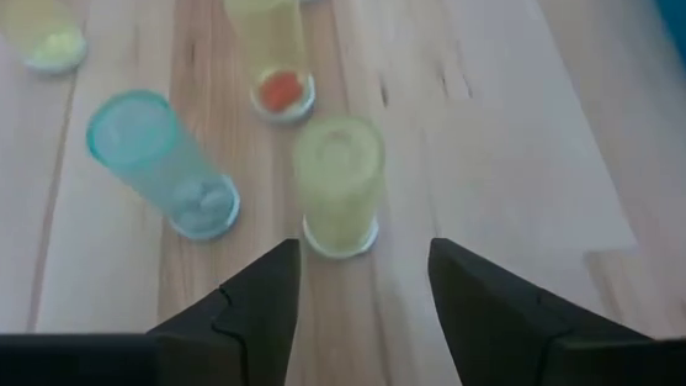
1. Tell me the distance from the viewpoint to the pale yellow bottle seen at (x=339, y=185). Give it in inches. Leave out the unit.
3.7
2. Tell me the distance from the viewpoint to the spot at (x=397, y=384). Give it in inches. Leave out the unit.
5.2
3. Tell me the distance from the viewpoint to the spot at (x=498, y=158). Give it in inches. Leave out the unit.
6.4
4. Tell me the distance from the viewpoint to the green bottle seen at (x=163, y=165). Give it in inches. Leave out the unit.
3.9
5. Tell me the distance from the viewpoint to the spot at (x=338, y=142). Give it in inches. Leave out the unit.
3.9
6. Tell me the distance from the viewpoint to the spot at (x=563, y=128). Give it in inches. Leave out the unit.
6.6
